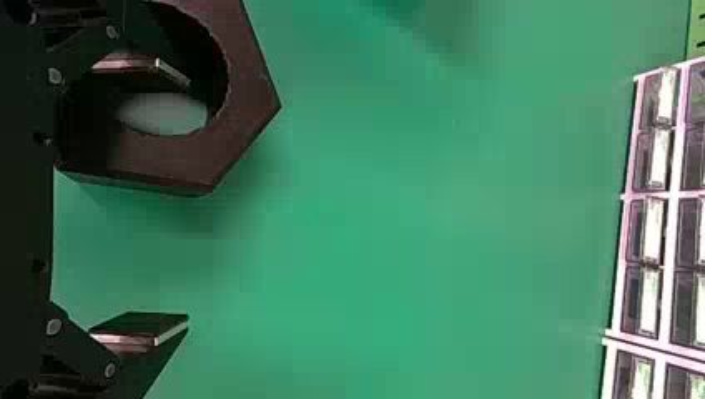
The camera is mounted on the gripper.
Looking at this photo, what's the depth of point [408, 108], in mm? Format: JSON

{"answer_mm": 254}

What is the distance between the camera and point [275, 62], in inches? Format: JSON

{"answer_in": 8.0}

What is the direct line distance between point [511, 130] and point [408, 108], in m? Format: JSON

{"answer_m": 0.119}

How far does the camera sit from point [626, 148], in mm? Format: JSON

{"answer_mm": 436}

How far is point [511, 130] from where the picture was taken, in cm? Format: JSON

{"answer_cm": 31.7}

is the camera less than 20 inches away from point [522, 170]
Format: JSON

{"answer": true}

